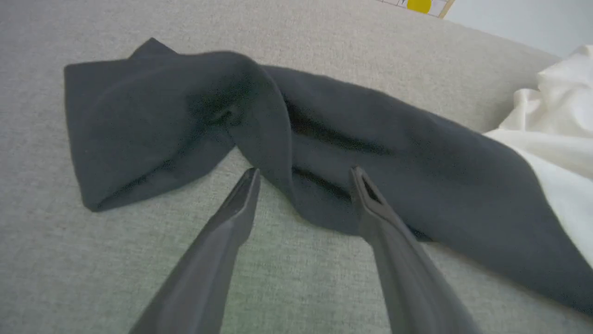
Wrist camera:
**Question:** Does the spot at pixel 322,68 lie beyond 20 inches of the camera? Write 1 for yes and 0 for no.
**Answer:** 0

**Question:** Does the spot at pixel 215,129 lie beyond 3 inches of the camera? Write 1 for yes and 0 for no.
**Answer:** 1

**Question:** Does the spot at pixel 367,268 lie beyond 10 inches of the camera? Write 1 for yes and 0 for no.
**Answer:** 0

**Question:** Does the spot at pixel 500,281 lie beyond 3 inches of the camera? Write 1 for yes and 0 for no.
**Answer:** 1

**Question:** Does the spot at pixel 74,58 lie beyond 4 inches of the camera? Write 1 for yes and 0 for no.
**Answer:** 1

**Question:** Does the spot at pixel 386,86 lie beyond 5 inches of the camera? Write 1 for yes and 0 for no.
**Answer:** 1

